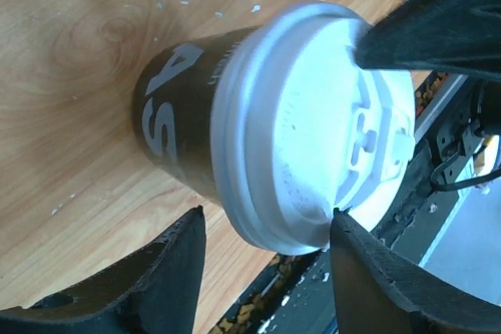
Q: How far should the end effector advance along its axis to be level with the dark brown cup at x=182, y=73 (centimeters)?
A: 5.6 cm
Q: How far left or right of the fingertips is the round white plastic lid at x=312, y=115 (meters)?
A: 0.014 m to the right
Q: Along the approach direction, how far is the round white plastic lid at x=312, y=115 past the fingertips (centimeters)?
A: 1.5 cm
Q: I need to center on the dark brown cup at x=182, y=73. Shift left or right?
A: left
